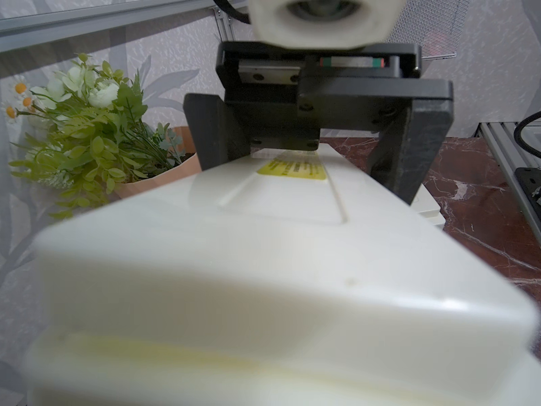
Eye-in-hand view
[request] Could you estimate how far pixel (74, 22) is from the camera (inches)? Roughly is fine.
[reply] Approximately 15 inches.
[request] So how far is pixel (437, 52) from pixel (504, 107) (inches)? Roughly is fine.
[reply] I'd say 9 inches.
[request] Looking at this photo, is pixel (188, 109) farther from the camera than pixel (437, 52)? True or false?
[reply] False.
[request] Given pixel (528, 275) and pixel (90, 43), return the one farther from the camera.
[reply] Pixel (90, 43) lies farther out.
